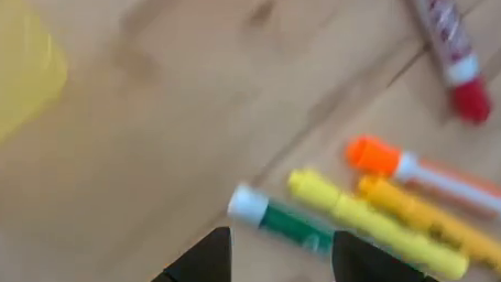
Suppose the image is cut in two down the middle and only the left piece is saved. Is the red cap at pixel (469, 98) in the saved piece? Format: JSON
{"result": "no"}
If one arm comes in from the left edge of the photo and another from the right, which arm is nearer to the red cap at pixel (469, 98), right or left? Format: JSON
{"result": "right"}
